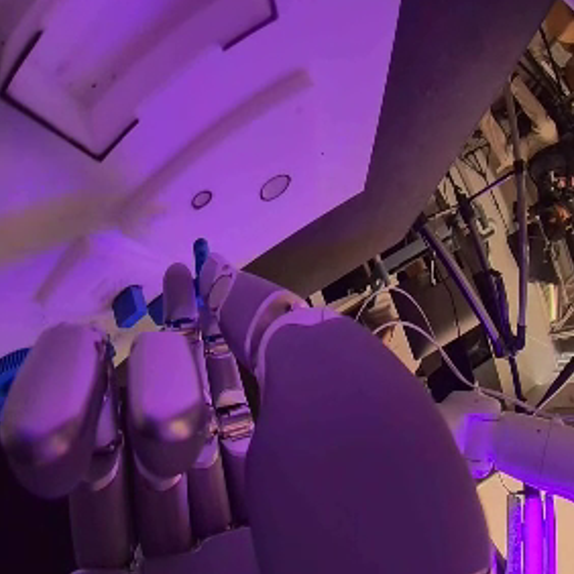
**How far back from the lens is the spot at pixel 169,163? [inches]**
roughly 4.8 inches

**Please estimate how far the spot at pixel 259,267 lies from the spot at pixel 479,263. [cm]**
roughly 70.3 centimetres

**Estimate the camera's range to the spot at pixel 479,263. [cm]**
roughly 69.6 centimetres

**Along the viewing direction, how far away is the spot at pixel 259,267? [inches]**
roughly 12.5 inches

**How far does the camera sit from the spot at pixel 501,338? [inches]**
roughly 22.7 inches

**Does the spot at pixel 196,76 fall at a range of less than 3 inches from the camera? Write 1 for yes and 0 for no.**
0

